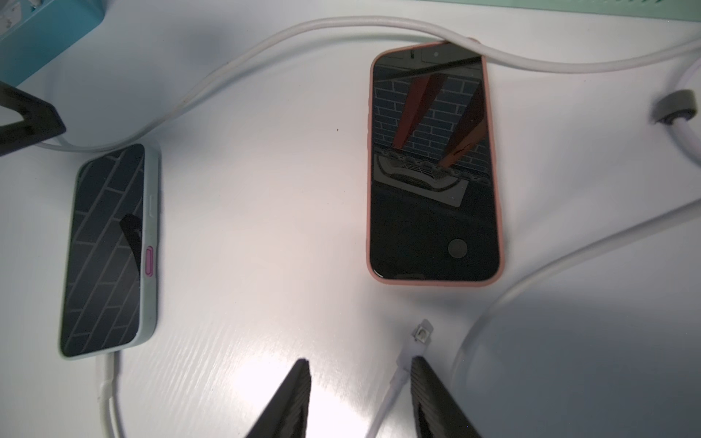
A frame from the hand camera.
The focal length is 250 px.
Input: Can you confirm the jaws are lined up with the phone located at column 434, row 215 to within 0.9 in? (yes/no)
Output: no
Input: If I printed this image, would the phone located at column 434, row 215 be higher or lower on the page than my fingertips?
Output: In the image, the phone located at column 434, row 215 appears higher than the fingertips.
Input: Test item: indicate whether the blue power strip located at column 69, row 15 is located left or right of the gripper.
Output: Left, no doubt.
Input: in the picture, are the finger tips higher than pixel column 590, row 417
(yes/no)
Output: Yes.
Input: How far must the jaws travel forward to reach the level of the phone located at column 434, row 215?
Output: Close to 2.8 in.
